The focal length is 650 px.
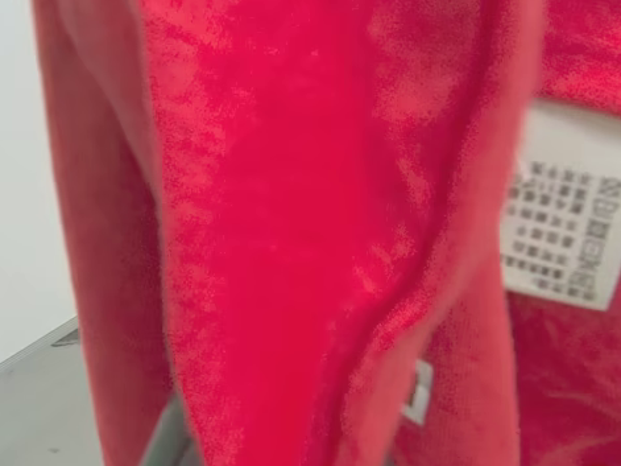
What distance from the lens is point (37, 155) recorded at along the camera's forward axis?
702mm

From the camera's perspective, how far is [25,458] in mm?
709

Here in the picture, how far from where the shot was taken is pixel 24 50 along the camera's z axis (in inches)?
25.50

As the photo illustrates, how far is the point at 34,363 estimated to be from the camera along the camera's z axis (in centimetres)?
83.4

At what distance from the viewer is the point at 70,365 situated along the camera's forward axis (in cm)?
82.2
